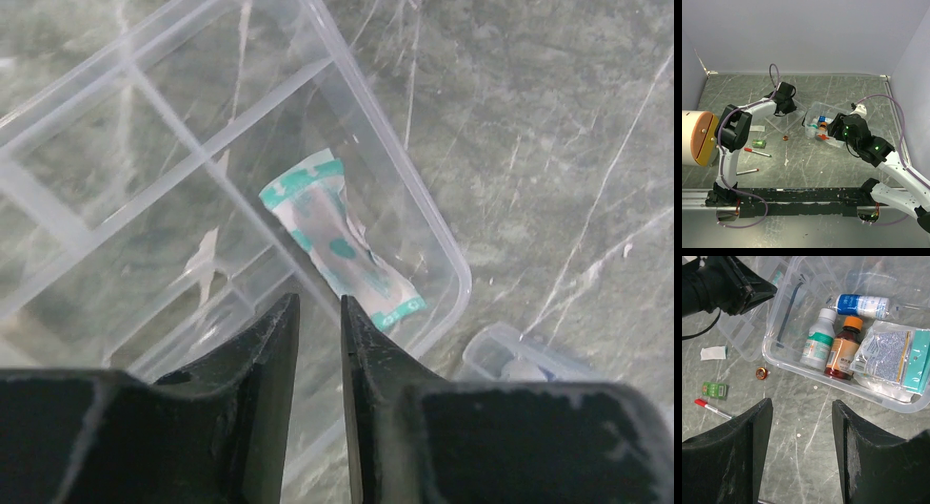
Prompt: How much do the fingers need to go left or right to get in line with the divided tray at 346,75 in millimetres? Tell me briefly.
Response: 2mm right or so.

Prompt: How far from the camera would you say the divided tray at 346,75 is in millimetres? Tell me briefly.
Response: I'd say 159mm.

